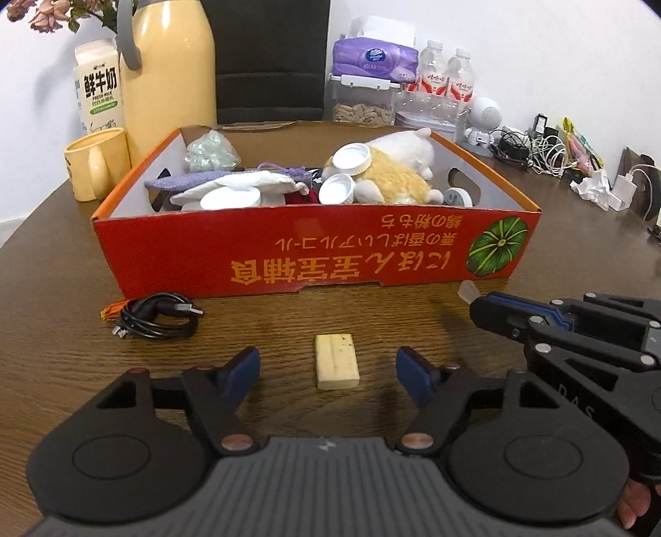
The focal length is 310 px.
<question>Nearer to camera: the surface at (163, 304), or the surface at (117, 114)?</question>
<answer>surface at (163, 304)</answer>
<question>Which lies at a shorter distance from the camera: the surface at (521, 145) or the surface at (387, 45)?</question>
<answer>surface at (387, 45)</answer>
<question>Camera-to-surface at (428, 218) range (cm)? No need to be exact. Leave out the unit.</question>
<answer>19</answer>
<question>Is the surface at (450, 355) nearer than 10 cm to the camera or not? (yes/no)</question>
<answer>No.</answer>
